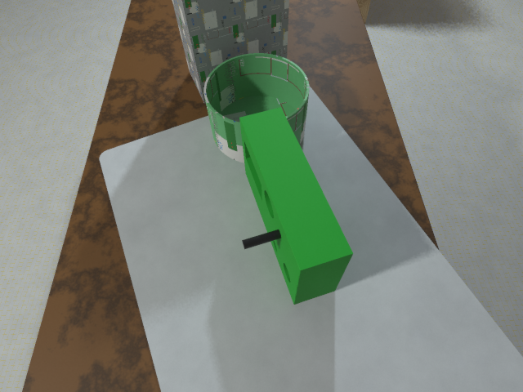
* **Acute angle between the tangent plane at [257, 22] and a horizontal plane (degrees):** 90 degrees
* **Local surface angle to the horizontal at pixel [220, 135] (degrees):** 89 degrees
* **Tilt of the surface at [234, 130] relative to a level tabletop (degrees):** 90 degrees
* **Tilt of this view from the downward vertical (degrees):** 32 degrees
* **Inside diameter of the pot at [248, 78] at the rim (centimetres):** 14 cm
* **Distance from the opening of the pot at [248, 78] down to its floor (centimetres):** 8 cm
